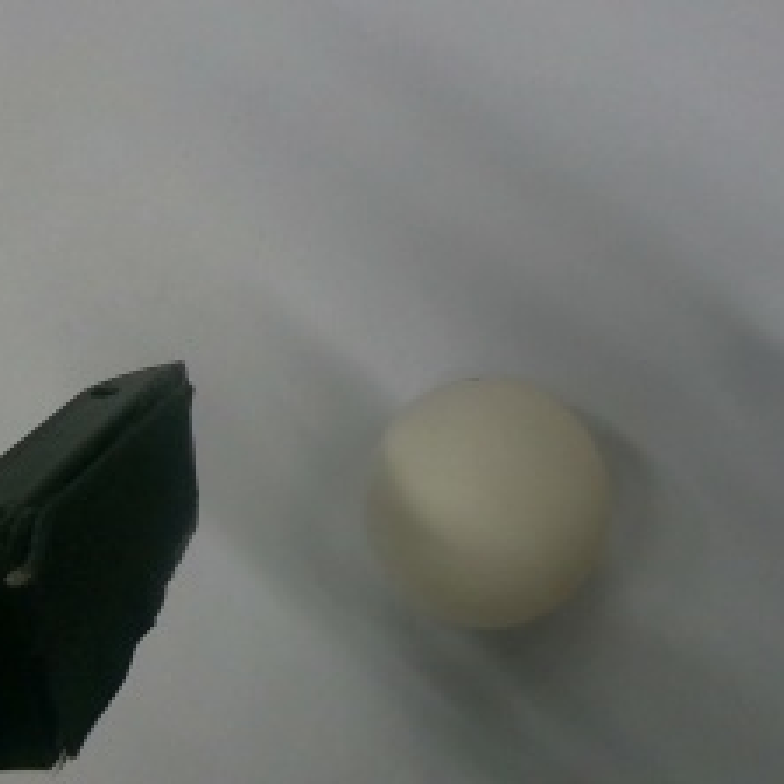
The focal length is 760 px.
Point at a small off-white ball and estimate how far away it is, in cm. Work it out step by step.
Pixel: (491, 498)
Edges: (491, 379), (491, 628)
Size in pixels = 628 - 379 = 249 px
Real size ≈ 3.8 cm
Depth = focal length · real size / size in pixels = 760 · 3.8 / 249 = 11.6 cm
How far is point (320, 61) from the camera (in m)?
0.17
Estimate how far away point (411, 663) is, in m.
0.14
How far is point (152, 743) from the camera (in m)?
0.14
